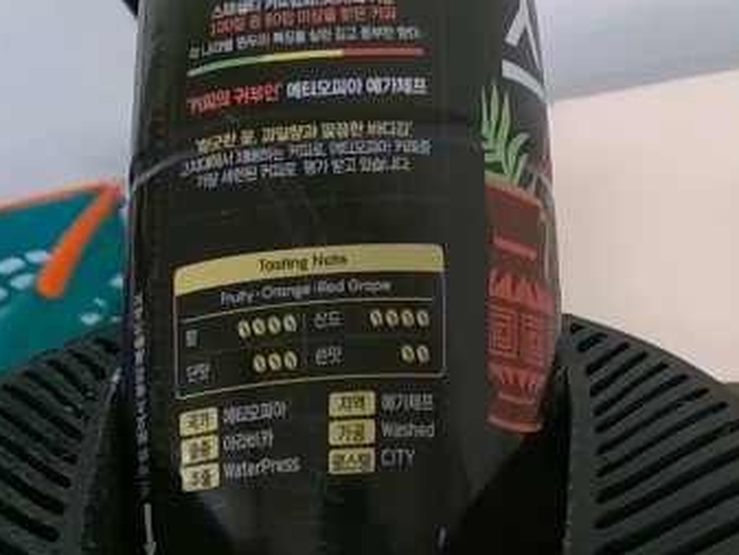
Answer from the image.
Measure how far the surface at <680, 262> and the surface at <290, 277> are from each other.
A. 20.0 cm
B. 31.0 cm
B
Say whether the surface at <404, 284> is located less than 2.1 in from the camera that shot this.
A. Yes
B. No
B
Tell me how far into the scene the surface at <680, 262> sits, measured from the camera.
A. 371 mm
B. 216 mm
A
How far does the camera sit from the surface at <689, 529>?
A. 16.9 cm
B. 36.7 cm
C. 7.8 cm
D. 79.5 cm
C
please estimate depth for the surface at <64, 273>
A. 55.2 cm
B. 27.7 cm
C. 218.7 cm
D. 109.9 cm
A
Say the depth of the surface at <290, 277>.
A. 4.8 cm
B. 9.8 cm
B
